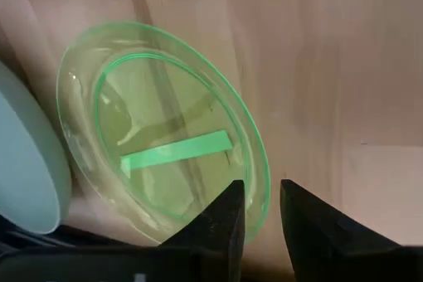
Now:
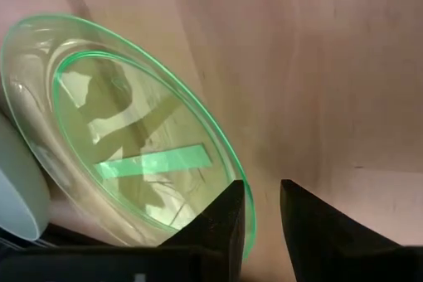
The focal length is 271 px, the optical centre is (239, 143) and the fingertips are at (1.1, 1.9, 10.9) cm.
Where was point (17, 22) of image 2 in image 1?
[85, 28]
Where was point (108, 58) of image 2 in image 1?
[157, 59]
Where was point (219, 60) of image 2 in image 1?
[257, 59]
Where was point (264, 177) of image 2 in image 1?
[283, 155]
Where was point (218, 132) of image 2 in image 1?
[244, 119]
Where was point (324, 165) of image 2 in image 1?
[336, 143]
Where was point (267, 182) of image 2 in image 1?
[285, 160]
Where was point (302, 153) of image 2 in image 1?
[318, 133]
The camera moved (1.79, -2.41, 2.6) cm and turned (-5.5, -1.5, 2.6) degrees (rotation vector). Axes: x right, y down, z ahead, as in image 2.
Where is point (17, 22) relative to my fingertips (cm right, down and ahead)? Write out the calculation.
In image 1: (85, 28)
Lens distortion: small
With the camera's turn undone = (85, 28) rotated by (5.5, 1.5, -2.6) degrees = (82, 5)
Disparity in x = 82 - 17 = 65 px
Pixels from centre = 82 - 239 = -157 px
Depth = (focal length × move right - pixels from centre × move ahead) / disparity = (271 × 1.79 - (-157) × 2.6) / 65 = (485.09 - (-408.2)) / 65 = 893.29 / 65 = 13.7 cm
Right of the camera ≈ -11.4 cm
Down from the camera ≈ -6.2 cm
Offset = (right, down, depth) - fingertips = (-11.4, -6.2, 13.7) - (1.1, 1.9, 10.9) = (-12.5, -8.1, 2.8) cm
Between the fingers? no
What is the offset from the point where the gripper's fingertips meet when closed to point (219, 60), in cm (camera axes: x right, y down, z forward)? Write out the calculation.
In image 1: (257, 59)
Lens distortion: small
With the camera's turn undone = (257, 59) rotated by (5.5, 1.5, -2.6) degrees = (260, 28)
Disparity in x = 260 - 219 = 41 px
Pixels from centre = 260 - 239 = 21 px
Depth = (focal length × move right - pixels from centre × move ahead) / disparity = (271 × 1.79 - 21 × 2.6) / 41 = (485.09 - 54.6) / 41 = 430.49 / 41 = 10.5 cm
Right of the camera = (x - centre x) × depth / focal length = (219 - 239) × 10.5 / 271 = -0.8 cm
Down from the camera = (y - centre y) × depth / focal length = (60 - 143) × 10.5 / 271 = -3.2 cm
Offset = (right, down, depth) - fingertips = (-0.8, -3.2, 10.5) - (1.1, 1.9, 10.9) = (-1.9, -5.1, -0.4) cm
Between the fingers? no
